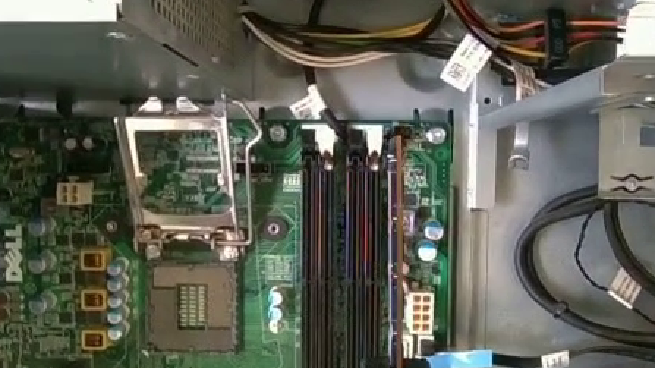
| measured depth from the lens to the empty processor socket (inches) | 10.5 |
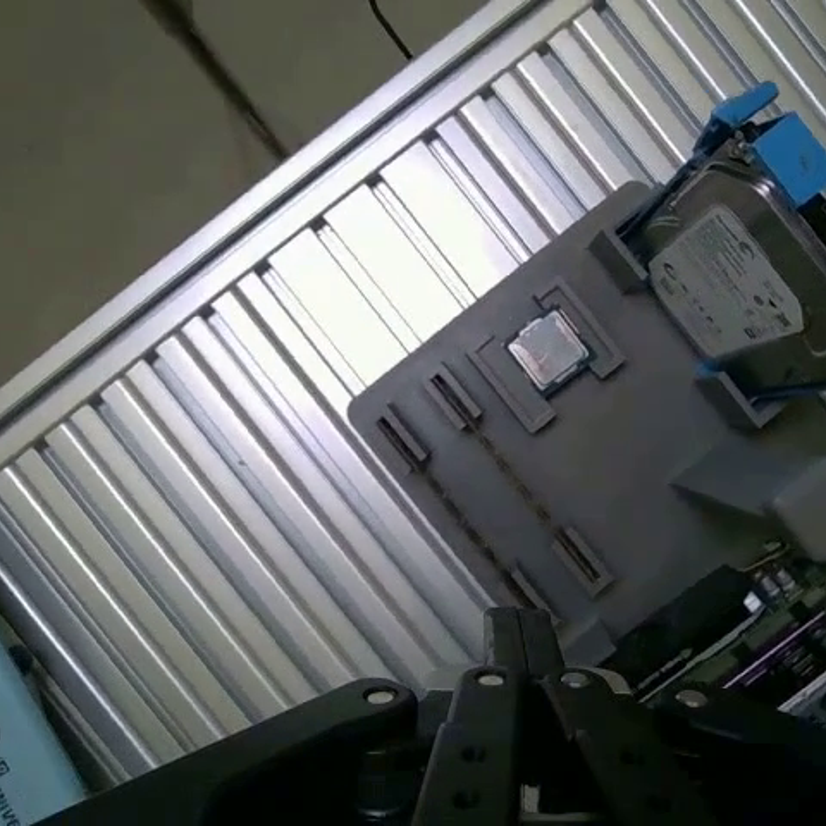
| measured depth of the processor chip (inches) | 14.1 |
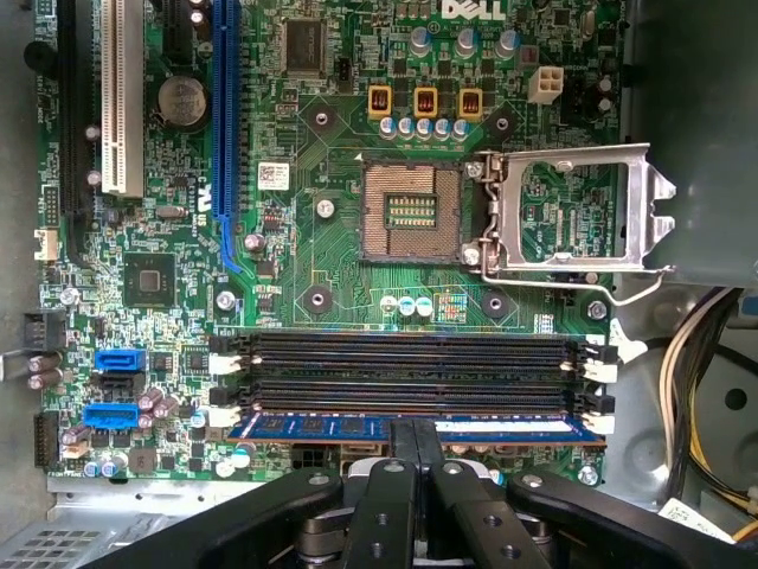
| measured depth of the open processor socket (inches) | 7.7 |
